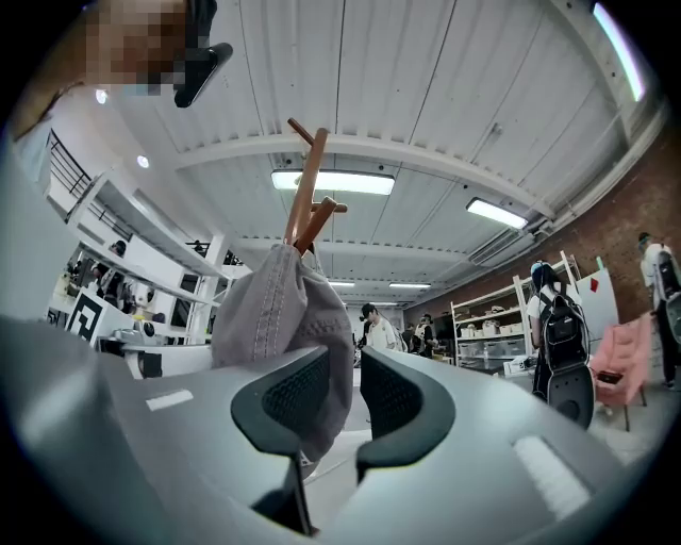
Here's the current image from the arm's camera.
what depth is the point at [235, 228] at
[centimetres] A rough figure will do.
280
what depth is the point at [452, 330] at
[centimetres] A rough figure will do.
416
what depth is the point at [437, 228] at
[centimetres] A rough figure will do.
256
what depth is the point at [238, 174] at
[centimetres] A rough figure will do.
169
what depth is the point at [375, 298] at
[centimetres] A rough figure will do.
479
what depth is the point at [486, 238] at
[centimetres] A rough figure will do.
265
